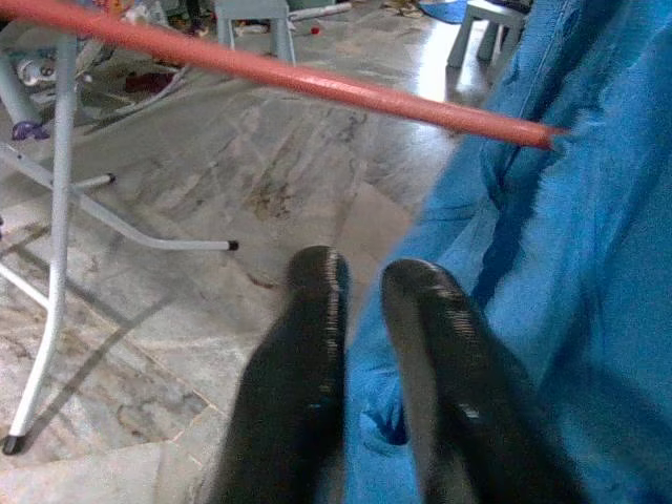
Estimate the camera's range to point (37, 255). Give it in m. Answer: About 1.013 meters from the camera.
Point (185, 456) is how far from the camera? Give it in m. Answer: 0.733 meters.
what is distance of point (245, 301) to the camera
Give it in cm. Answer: Point (245, 301) sits about 96.3 centimeters away.
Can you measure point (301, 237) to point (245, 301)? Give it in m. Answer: Best guess: 0.243 meters.
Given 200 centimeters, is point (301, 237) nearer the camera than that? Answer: Yes.
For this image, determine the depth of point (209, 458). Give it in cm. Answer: That's 73.3 centimeters.
